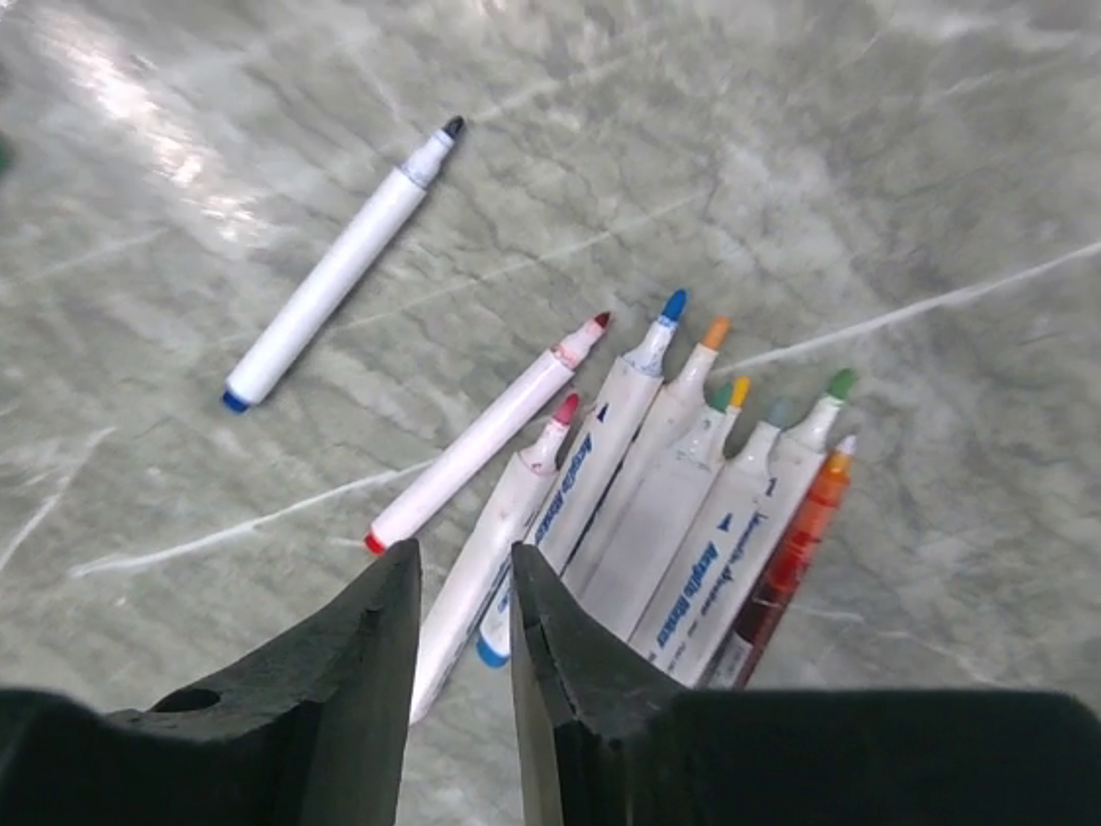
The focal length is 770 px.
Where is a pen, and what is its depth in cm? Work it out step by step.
Location: (402, 190)
Opposite edges: (229, 408), (461, 118)
Size in the image = √((461 - 229)² + (408 - 118)²) = 371 px
Physical size ≈ 8.8 cm
Depth = focal length · physical size / size in the image = 770 · 8.8 / 371 = 18.3 cm
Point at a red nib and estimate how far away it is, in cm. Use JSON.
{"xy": [563, 415], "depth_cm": 18.9}
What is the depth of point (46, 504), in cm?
21.0
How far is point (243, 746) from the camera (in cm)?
5.3
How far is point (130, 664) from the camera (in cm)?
23.1
